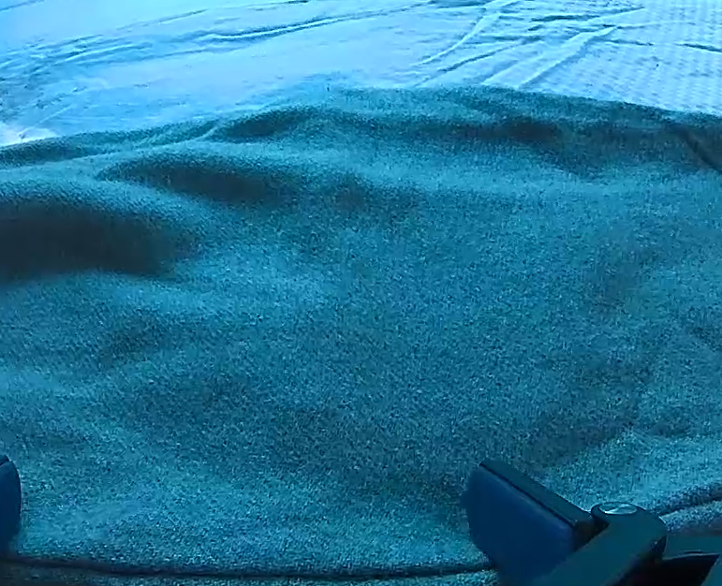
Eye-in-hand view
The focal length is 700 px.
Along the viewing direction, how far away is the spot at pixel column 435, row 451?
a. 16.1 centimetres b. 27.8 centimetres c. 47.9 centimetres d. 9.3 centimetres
a. 16.1 centimetres
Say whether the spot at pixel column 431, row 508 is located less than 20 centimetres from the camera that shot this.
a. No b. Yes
b. Yes
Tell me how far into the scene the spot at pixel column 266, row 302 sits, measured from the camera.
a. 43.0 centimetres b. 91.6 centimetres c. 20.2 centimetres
c. 20.2 centimetres
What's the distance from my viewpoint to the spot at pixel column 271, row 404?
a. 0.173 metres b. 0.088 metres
a. 0.173 metres
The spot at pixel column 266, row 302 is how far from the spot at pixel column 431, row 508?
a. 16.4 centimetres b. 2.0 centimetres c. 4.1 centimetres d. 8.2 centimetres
d. 8.2 centimetres
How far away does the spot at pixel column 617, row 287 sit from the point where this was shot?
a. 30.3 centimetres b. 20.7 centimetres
b. 20.7 centimetres
